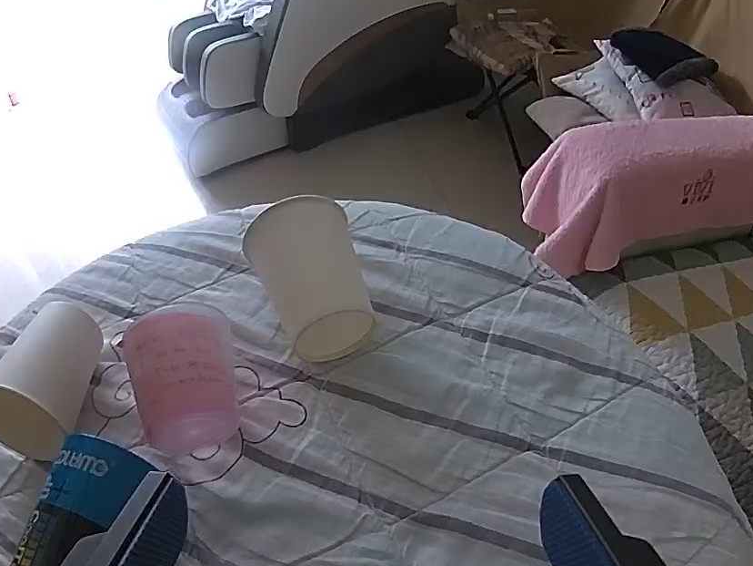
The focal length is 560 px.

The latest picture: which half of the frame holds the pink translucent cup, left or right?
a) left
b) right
a
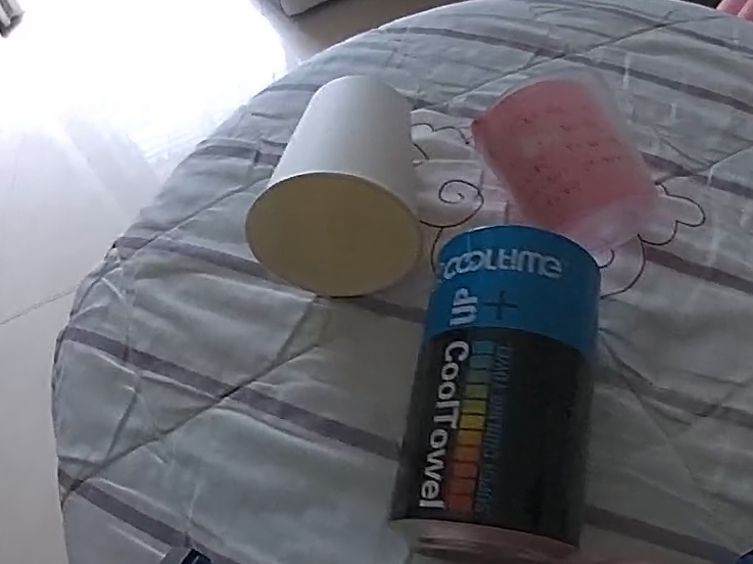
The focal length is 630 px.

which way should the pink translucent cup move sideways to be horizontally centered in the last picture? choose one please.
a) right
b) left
b
